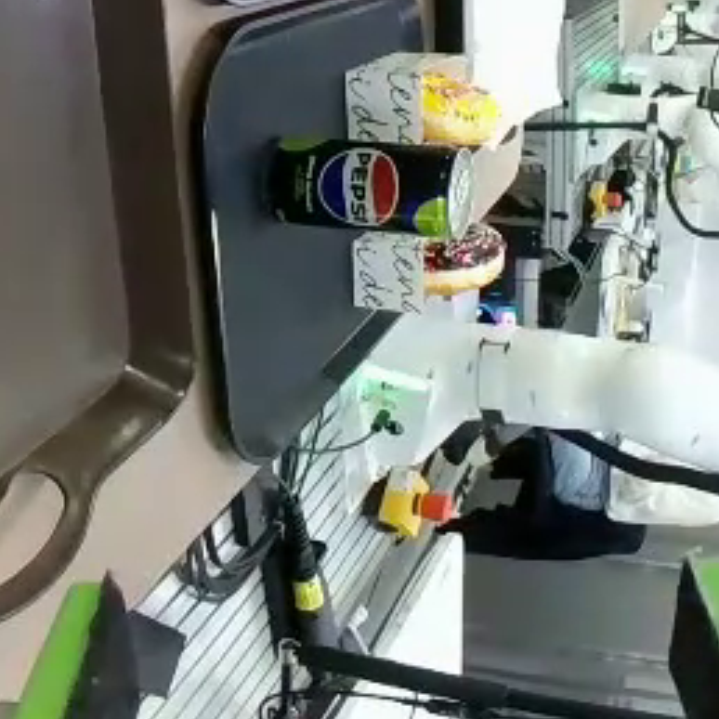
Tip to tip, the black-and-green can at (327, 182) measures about 119 millimeters.
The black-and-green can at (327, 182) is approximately 49 millimeters in width.
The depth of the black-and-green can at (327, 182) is 569 millimeters.
